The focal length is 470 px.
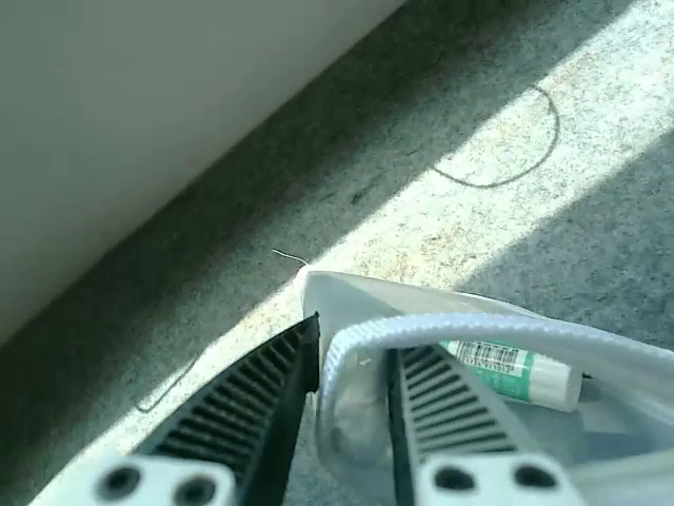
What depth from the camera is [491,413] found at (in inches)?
3.59

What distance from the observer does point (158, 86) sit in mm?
368

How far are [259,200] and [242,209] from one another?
0.67 inches

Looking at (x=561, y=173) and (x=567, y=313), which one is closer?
(x=567, y=313)

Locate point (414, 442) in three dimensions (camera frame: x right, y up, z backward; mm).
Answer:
(14, -34, -85)

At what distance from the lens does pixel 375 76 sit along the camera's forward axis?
16.39 inches

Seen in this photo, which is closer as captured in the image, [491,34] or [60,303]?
[491,34]

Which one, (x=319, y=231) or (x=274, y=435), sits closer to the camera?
(x=274, y=435)

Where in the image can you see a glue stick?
(511, 369)

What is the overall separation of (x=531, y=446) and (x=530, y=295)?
236mm

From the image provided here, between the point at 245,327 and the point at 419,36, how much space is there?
28.7cm

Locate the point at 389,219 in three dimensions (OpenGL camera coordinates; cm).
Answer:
(4.2, 2.3, -35.7)

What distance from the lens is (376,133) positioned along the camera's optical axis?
1.288 ft

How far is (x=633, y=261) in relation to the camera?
0.286m

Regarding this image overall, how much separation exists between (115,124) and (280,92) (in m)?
0.144

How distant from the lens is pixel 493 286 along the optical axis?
12.24 inches

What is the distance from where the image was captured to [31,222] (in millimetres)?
392

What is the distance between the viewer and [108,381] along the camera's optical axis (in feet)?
1.304
